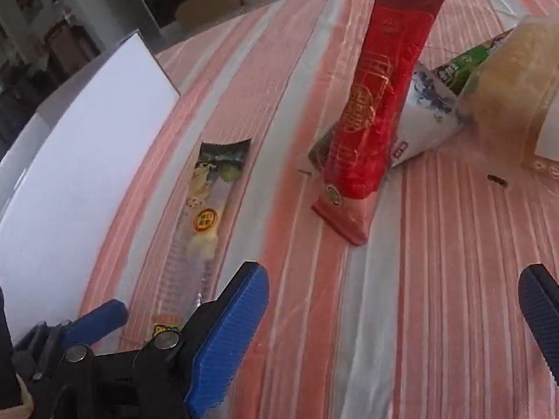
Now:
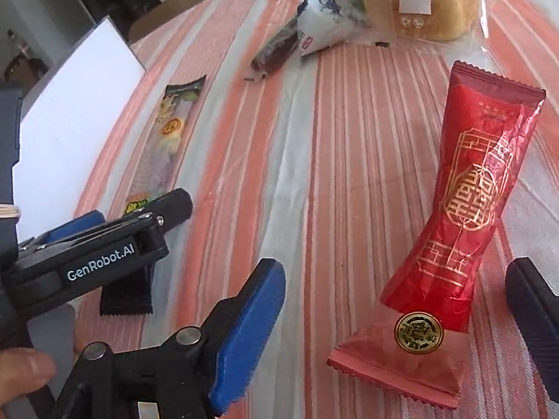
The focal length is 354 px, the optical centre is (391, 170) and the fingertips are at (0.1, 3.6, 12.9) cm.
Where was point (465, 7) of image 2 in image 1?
out of view
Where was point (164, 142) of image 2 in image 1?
[198, 241]
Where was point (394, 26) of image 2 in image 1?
[521, 162]
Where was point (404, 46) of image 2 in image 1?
[524, 188]
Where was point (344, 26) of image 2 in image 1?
[445, 128]
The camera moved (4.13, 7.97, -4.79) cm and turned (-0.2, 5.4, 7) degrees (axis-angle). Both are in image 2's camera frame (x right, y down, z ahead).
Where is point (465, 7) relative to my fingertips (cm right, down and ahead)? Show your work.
Same point in image 1: out of view, so can't triangulate
Depth by eye ≈ 18.7 cm
Right of the camera ≈ 4.3 cm
Down from the camera ≈ -9.5 cm
From the fingertips = (right, down, depth) − fingertips = (4.3, -9.5, 18.7) − (0.1, 3.6, 12.9) = (4.2, -13.1, 5.8) cm
Between the fingers? no
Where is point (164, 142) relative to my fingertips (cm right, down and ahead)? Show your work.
Same point in image 1: (198, 241)
Lens distortion: too large to triangulate
Depth by eye ≈ 23.0 cm
Right of the camera ≈ -17.4 cm
Down from the camera ≈ -2.1 cm
From the fingertips = (right, down, depth) − fingertips = (-17.4, -2.1, 23.0) − (0.1, 3.6, 12.9) = (-17.5, -5.7, 10.1) cm
Between the fingers? no
